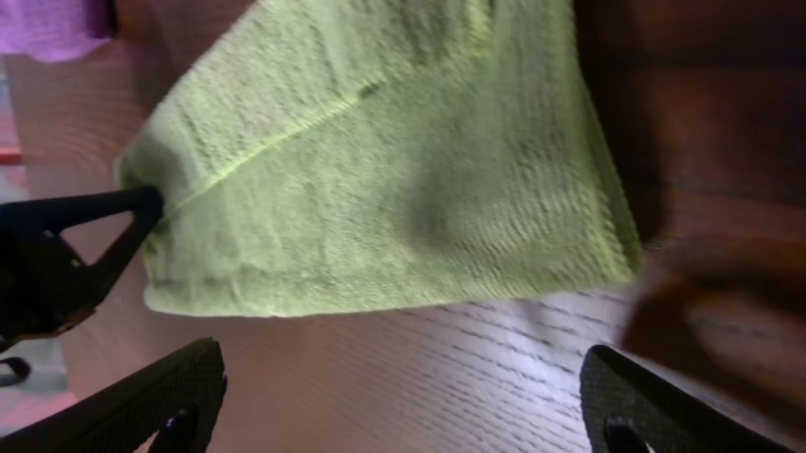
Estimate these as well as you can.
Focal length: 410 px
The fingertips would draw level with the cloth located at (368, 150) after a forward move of 59 millimetres.
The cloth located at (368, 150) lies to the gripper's left.
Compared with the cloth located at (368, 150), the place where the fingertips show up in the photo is lower.
